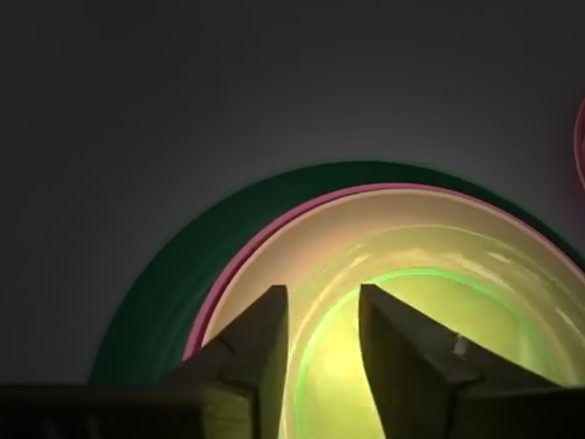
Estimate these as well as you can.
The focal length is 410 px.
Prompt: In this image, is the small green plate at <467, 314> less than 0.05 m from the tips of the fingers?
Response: No

